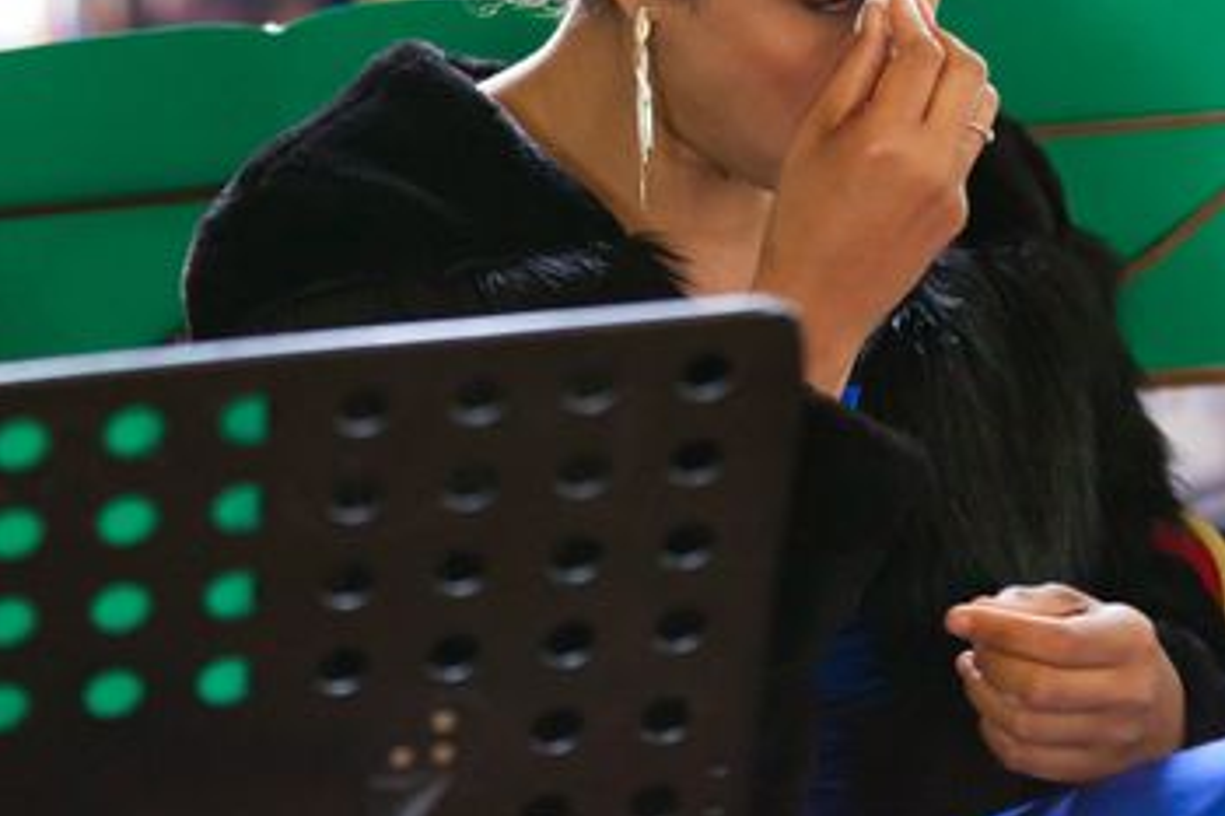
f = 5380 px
The depth of the long dangling earring near <642, 103> is 2.41 m.
Of the surface at <176, 572> and the surface at <813, 180>, the one nearer the lens is the surface at <176, 572>.
Measured from the camera, the surface at <386, 386> is 1.88 m away.
The surface at <1118, 541> lies at roughly 2.45 m from the camera.
